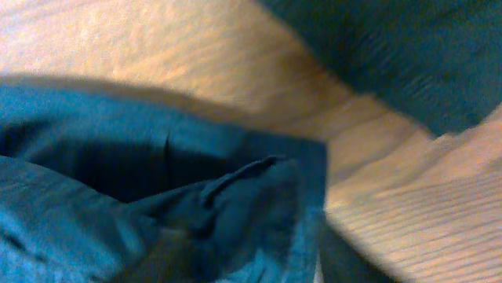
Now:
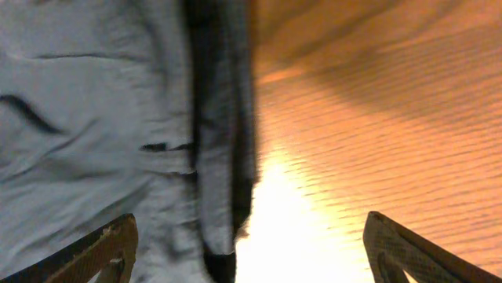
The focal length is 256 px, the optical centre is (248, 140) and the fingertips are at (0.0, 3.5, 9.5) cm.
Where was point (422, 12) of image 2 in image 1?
[409, 163]
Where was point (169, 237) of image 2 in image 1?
out of view
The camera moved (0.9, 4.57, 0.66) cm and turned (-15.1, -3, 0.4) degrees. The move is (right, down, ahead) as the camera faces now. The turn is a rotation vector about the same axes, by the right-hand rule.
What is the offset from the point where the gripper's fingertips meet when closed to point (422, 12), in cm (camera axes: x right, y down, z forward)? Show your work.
Match in image 1: (409, 163)
Lens distortion: small
Without the rotation = (409, 163) rotated by (15.1, 3, -0.4) degrees = (430, 93)
Disparity in y = 93 - 12 = 81 px
Pixels from centre = 93 - 140 = -47 px
Depth = (focal length × move down - pixels from centre × move ahead) / disparity = (256 × 4.57 - (-47) × 0.66) / 81 = (1169.92 - (-31.02)) / 81 = 1200.94 / 81 = 14.8 cm
Right of the camera ≈ 10.2 cm
Down from the camera ≈ -7.5 cm
From the fingertips = (right, down, depth) - fingertips = (10.2, -7.5, 14.8) - (0.0, 3.5, 9.5) = (10.2, -11.0, 5.3) cm
Between the fingers? no
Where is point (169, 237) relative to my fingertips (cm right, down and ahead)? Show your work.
Match in image 1: out of view, so can't triangulate
Estimated depth ≈ 19.0 cm
Right of the camera ≈ -6.0 cm
Down from the camera ≈ 7.3 cm
From the fingertips = (right, down, depth) - fingertips = (-6.0, 7.3, 19.0) - (0.0, 3.5, 9.5) = (-6.0, 3.8, 9.5) cm
Between the fingers? no
